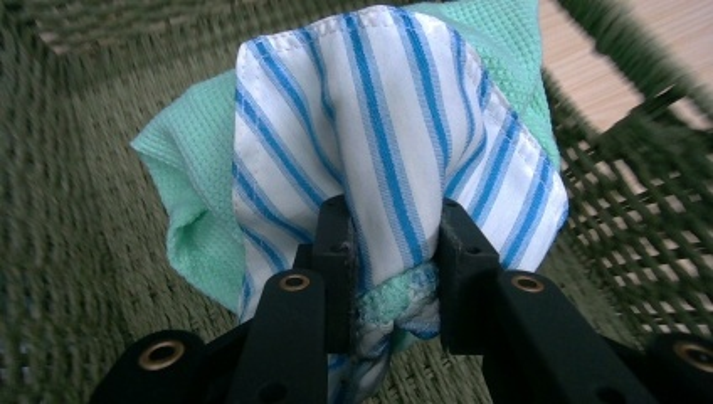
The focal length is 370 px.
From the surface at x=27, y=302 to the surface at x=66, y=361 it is 30 mm.
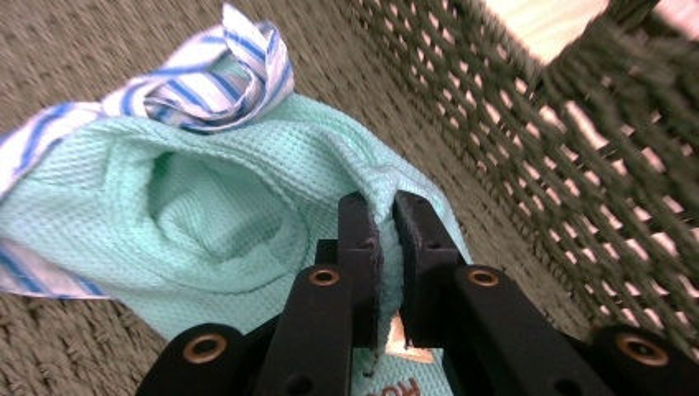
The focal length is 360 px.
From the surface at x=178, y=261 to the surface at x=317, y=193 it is 56 mm.
